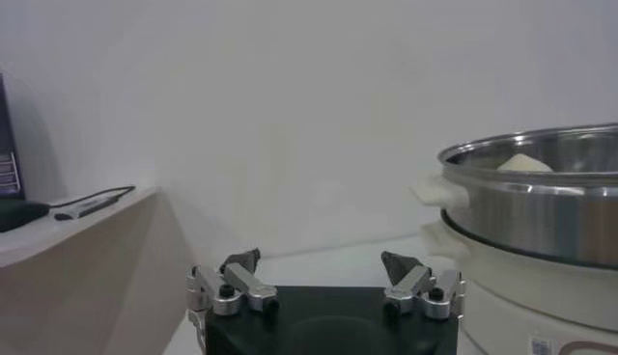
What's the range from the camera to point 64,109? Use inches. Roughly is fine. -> 25 inches
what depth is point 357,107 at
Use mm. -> 641 millimetres
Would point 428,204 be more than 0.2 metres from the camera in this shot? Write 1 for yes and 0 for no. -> 1
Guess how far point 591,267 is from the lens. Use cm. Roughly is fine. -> 24 centimetres
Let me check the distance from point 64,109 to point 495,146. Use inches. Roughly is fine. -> 32 inches
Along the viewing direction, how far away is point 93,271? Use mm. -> 718 millimetres
